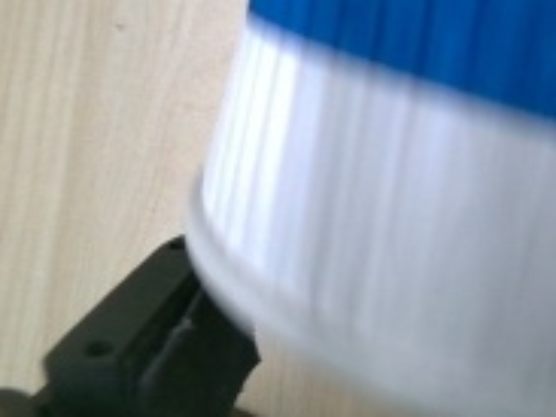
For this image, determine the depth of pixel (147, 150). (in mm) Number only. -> 235
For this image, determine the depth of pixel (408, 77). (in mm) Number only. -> 59
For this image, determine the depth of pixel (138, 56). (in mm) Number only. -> 236
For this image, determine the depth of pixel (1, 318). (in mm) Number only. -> 243
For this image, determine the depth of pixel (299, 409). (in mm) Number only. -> 226
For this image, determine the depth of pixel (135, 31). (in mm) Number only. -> 236
